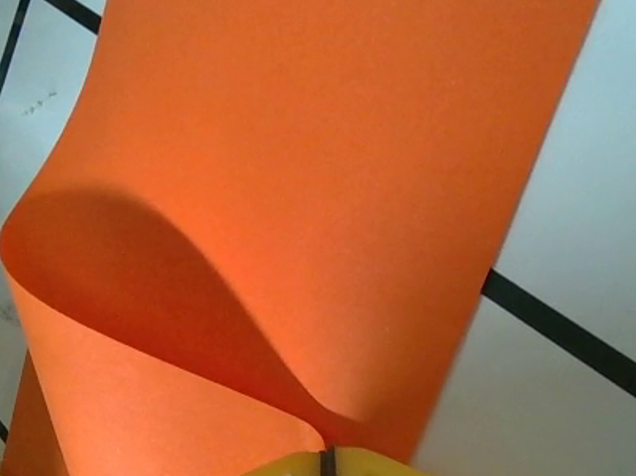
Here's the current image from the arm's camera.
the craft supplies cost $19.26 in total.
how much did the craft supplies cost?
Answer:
they cost $19.26.
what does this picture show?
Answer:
a curled sheet of orange paper lies on a white surface with black lines, with yellow gripper tips at the bottom edge.
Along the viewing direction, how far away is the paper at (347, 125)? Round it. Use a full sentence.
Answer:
The z-distance from the camera to the paper at (347, 125) is 0.09 m.
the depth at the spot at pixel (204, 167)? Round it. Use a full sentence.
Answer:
The z-distance from the camera to the spot at pixel (204, 167) is 0.11 m.
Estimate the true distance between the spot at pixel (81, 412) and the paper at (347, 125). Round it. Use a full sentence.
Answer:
The distance from the spot at pixel (81, 412) to the paper at (347, 125) is 0.07 m.
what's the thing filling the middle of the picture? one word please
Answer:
paper
